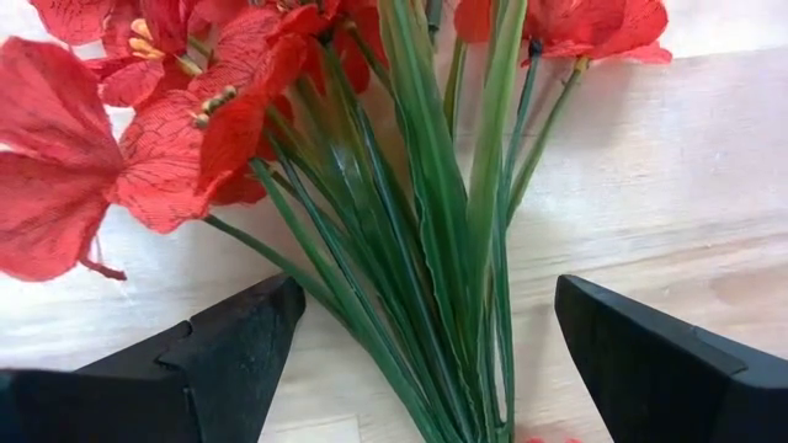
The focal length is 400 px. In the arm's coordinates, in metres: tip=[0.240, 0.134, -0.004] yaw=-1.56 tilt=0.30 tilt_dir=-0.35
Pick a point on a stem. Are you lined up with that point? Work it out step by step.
Stem: at (581, 65)
Where the gripper would land: (433, 293)
Error right in the picture ≈ 0.037 m
Error up in the picture ≈ 0.059 m
Picture right, in the arm's axes = (cos(yaw), sin(yaw)) = (cos(-1.56), sin(-1.56)) = (0.011, -1.000)
Picture up, in the arm's axes = (-sin(yaw), cos(yaw)) = (1.000, 0.011)
Move = error right × picture right + error up × picture up = 0.037 × (0.011, -1.000) + 0.059 × (1.000, 0.011) = (0.059, -0.036) m
Goal = tip + move = (0.240, 0.134) + (0.059, -0.036) = (0.299, 0.098) m
Distance to move = √(0.059² + (-0.036)²) = 0.069 m
Lined up (within 0.02 m)? 0.069 ≥ 0.02, so no
